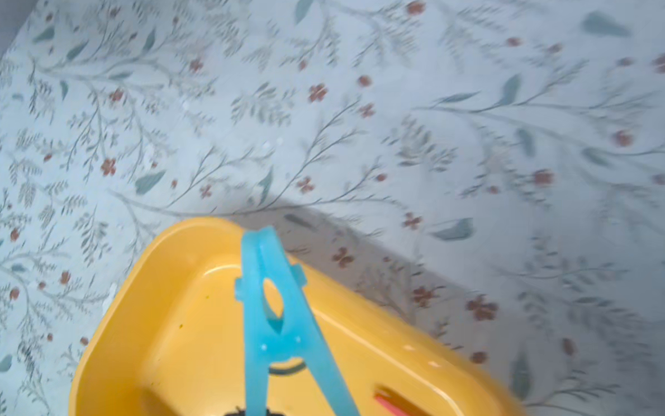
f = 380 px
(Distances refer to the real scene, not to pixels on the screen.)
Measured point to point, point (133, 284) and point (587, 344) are 28.6 centimetres apart.
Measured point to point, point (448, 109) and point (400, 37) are 7.8 centimetres apart.
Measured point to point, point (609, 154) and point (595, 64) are 6.8 centimetres apart.
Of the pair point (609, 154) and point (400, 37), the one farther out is point (400, 37).
